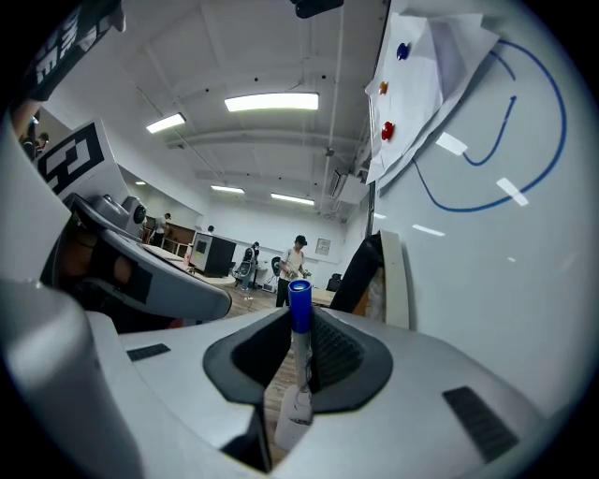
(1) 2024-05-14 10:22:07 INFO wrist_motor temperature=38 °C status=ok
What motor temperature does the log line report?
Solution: 38 °C
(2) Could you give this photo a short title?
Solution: Gripper Holding a Pen by a Whiteboard
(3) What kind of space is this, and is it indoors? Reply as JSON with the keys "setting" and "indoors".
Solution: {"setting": "large workshop-like room", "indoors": true}
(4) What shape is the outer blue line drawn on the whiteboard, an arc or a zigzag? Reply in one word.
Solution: Arc
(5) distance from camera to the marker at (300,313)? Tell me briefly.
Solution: Measured from the camera, the marker at (300,313) is 0.10 m away.
